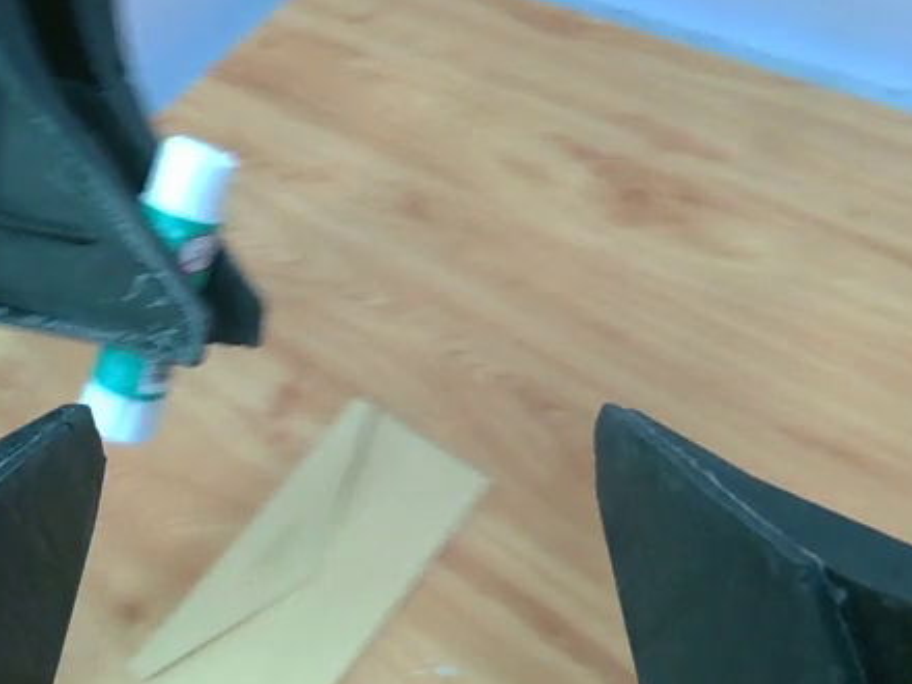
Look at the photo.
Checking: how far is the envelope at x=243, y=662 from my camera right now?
From the lens, the envelope is about 51.1 cm away.
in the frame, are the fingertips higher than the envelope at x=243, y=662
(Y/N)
Y.
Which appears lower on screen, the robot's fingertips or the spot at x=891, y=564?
The spot at x=891, y=564 is lower in the image.
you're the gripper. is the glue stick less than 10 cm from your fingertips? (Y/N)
Y.
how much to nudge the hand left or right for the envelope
The horizontal offset in the image from the tool tip to the envelope is 5.4 cm left.
